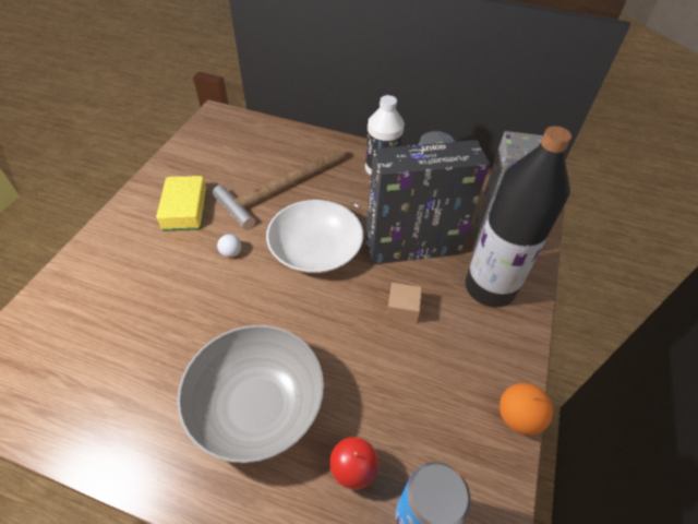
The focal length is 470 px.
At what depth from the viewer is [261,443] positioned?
0.624m

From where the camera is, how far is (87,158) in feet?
7.844

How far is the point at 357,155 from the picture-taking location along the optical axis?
3.344 ft

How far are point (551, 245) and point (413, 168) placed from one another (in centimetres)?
35.6

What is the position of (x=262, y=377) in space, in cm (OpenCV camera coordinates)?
(-12.6, 16.8, 69.0)

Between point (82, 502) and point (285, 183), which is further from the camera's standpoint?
point (82, 502)

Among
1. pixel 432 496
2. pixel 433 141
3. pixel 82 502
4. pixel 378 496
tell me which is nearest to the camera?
pixel 432 496

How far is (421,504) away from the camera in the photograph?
482 mm

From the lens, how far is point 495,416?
667 mm

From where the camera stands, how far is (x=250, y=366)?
0.695m

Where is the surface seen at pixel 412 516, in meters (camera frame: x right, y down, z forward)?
(0.066, 0.263, 0.489)

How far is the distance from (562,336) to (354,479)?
1491 millimetres

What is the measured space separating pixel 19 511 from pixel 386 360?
136.4cm

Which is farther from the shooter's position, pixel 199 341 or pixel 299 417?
pixel 199 341

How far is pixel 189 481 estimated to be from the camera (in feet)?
1.977

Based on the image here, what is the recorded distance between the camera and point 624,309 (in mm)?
1904

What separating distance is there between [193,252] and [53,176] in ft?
6.271

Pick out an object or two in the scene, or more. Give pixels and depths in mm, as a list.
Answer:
- box (422, 200): 725 mm
- ball (229, 246): 805 mm
- bowl (314, 236): 865 mm
- bottle (384, 129): 887 mm
